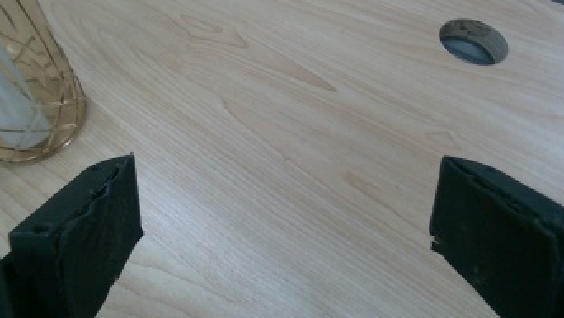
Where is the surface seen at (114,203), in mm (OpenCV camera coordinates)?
(-38, 10, 78)

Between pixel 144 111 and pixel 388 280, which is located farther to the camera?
pixel 144 111

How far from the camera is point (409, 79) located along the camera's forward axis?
25.2 cm

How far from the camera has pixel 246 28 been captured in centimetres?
26.7

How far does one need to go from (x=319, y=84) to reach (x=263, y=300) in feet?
0.465

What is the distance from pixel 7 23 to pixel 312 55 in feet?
0.595

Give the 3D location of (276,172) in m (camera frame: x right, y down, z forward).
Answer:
(-0.004, 0.008, 0.208)

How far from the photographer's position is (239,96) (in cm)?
23.4

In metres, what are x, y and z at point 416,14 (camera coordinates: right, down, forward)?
(0.106, -0.115, 0.288)

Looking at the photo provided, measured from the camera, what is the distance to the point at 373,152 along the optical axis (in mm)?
220

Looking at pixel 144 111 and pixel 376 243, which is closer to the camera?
pixel 376 243

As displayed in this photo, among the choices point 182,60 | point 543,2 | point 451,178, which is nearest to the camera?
point 451,178

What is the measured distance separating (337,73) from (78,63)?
18.2 centimetres

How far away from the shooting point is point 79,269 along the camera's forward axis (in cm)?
6.4

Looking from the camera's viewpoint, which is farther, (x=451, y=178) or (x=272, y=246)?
(x=272, y=246)

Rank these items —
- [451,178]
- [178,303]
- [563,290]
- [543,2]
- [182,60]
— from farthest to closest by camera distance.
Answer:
[543,2]
[182,60]
[178,303]
[451,178]
[563,290]

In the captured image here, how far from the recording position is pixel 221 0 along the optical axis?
28.0 cm

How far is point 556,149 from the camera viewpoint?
233mm

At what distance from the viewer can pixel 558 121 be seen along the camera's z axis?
9.59 inches

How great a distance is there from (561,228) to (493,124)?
0.197 meters

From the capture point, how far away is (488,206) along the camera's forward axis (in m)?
0.078

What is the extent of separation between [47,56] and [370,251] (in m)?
0.192

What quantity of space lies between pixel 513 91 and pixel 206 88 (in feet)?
0.683
